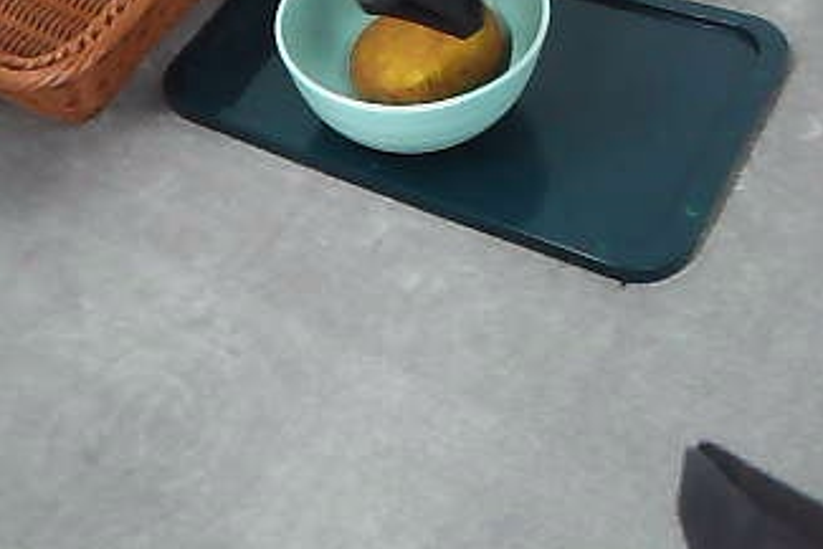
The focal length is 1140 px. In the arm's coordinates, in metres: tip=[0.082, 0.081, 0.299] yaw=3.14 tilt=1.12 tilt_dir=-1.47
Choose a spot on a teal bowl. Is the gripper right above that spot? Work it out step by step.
Teal bowl: at (322, 21)
Spot straight below the gripper: below the image
Error right in the image ≈ -0.018 m
Error up in the image ≈ 0.360 m
Image right, in the arm's axes = (cos(yaw), sin(yaw)) = (cos(3.14), sin(3.14)) = (-1.000, 0.002)
Image up, in the arm's axes = (-sin(yaw), cos(yaw)) = (-0.002, -1.000)
Move = error right · image right + error up · image up = -0.018 · (-1.000, 0.002) + 0.360 · (-0.002, -1.000) = (0.017, -0.360) m
Target = tip + move = (0.082, 0.081) + (0.017, -0.360) = (0.099, -0.279) m
Length of the move = √(0.017² + (-0.360)²) = 0.360 m
Lined up (within 0.02 m)? 0.360 ≥ 0.02, so no
